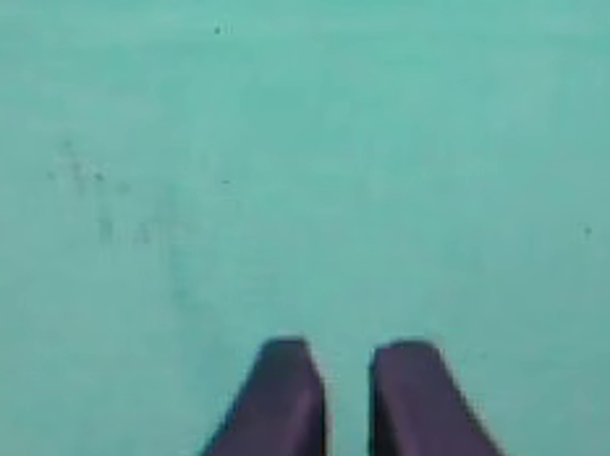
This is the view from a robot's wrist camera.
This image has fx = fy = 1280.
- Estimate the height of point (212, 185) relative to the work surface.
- ~0.0 centimetres
